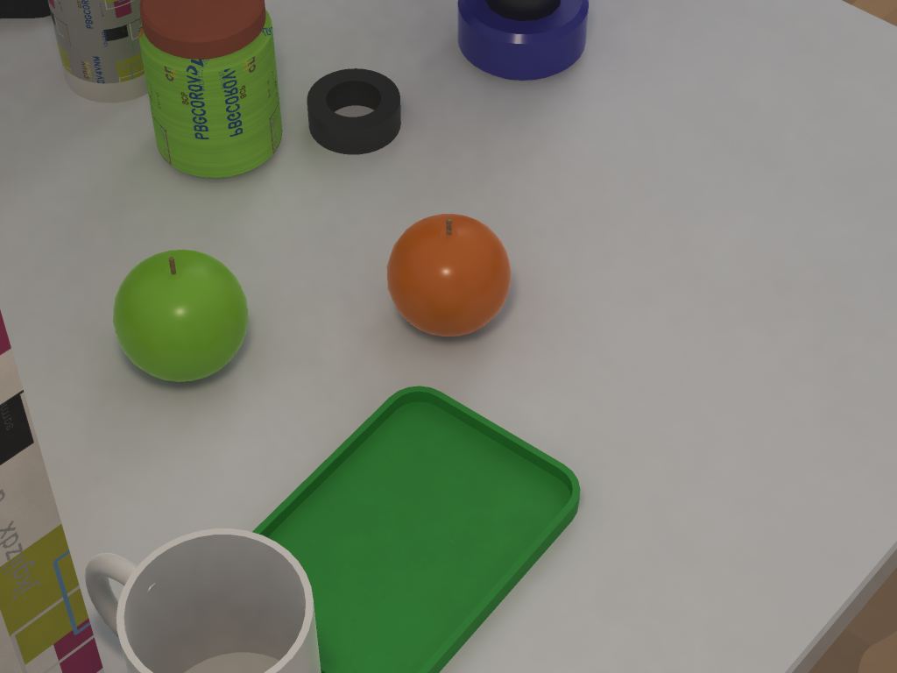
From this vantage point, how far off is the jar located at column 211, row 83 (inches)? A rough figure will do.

36 inches from the camera.

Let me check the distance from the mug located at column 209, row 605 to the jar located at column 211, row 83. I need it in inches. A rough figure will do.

Roughly 12 inches in a straight line.

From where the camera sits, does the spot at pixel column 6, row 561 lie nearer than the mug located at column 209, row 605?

Yes

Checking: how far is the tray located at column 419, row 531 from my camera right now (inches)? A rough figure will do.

Estimated at 32 inches.

